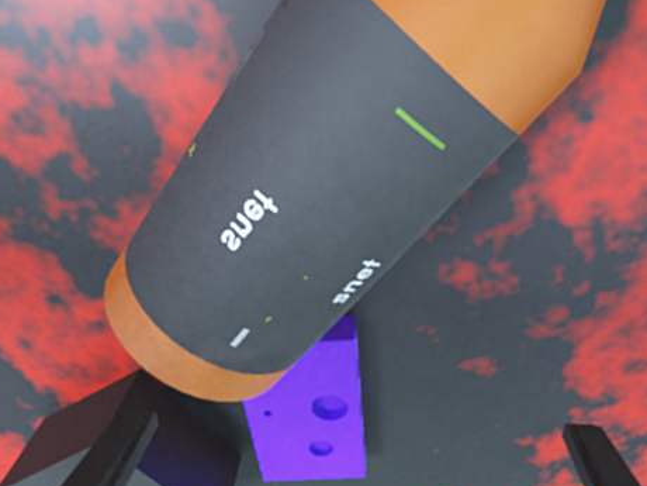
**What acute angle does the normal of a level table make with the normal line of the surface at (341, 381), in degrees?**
0°

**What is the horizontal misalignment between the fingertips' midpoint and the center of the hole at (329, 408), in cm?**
8 cm

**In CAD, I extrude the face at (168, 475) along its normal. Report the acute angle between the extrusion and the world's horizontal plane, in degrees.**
0°

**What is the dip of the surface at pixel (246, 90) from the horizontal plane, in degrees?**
59°

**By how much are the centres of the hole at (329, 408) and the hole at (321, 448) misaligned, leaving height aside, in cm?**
3 cm

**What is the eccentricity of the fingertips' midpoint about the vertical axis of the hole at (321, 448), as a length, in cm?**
11 cm

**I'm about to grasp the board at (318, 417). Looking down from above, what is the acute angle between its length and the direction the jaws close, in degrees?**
86°

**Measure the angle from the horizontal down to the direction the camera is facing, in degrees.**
60°

